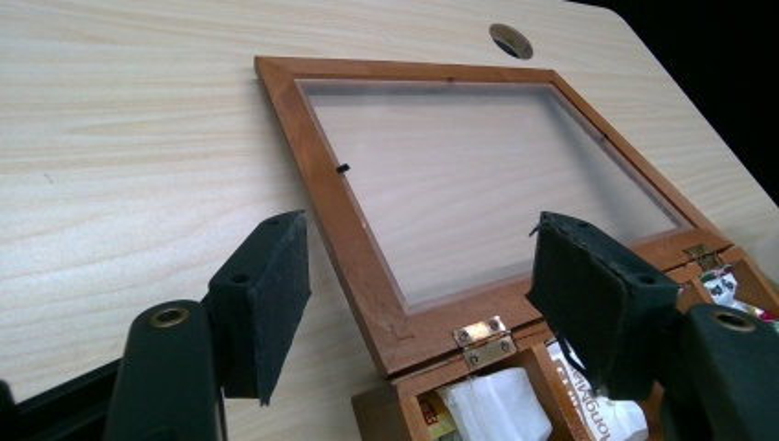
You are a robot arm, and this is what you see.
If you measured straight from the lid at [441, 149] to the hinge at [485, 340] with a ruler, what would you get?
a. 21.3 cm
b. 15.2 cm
b. 15.2 cm
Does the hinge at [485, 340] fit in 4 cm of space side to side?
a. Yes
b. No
a. Yes
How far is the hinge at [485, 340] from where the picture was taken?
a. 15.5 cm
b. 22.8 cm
a. 15.5 cm
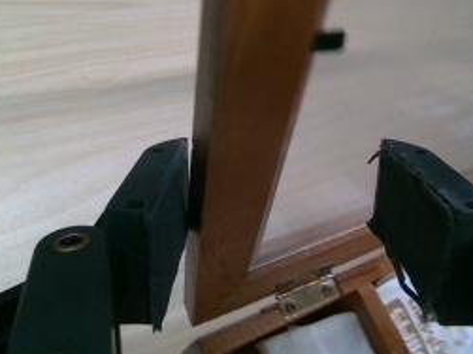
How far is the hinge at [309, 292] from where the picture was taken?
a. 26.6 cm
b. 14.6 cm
b. 14.6 cm
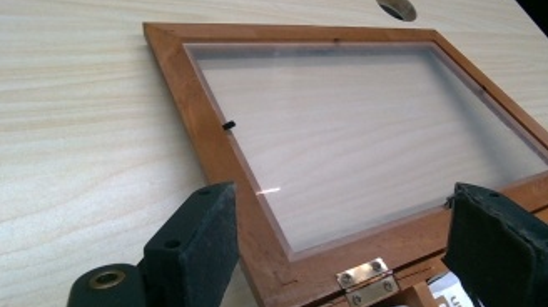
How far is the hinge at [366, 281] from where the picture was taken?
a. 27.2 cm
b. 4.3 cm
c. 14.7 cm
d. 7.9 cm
c. 14.7 cm
